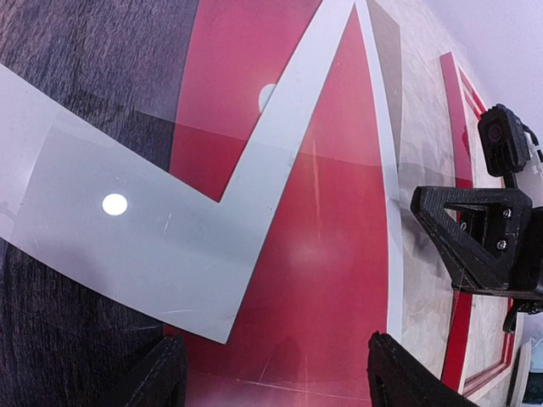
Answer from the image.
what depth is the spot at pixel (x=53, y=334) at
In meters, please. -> Approximately 0.07 m
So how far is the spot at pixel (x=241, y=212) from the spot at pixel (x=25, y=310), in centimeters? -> Approximately 9 cm
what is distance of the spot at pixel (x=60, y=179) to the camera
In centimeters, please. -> Approximately 8 cm
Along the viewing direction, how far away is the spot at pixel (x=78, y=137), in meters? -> Approximately 0.09 m
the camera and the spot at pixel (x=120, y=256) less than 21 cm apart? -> Yep
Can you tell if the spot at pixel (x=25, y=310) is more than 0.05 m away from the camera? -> Yep
